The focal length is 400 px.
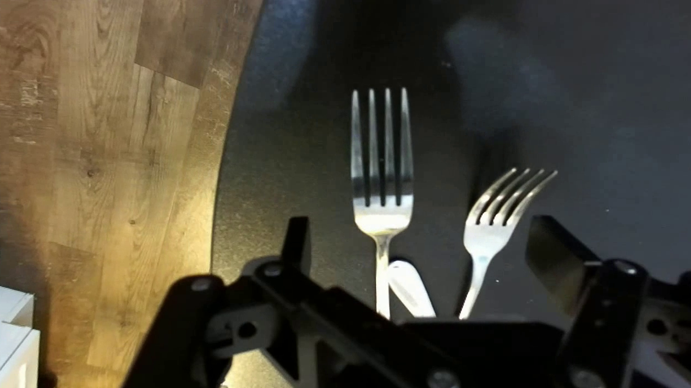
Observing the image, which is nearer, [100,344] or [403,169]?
[403,169]

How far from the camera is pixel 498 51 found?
15.4 centimetres

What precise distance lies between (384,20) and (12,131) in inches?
46.94

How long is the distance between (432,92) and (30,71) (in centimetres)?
108.4

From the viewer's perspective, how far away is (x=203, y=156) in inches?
40.30

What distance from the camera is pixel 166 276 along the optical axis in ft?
4.116

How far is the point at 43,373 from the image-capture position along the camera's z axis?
4.929 feet

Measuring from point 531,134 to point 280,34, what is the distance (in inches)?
4.37

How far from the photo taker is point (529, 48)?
15.3 centimetres

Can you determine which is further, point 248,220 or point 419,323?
point 248,220

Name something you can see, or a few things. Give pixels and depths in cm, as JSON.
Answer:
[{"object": "handle", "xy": [412, 289], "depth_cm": 22.1}, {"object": "fork", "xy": [383, 217], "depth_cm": 17.7}]

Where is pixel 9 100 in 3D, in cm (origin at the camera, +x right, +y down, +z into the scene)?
(-78.9, -21.9, 95.2)

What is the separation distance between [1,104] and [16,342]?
0.704 metres

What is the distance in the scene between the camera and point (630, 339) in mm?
80

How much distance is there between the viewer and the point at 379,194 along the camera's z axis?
0.567 ft

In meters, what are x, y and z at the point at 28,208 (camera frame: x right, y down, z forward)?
(-0.874, 0.039, 1.119)

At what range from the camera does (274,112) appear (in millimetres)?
167

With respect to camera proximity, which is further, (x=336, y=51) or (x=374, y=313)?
(x=336, y=51)
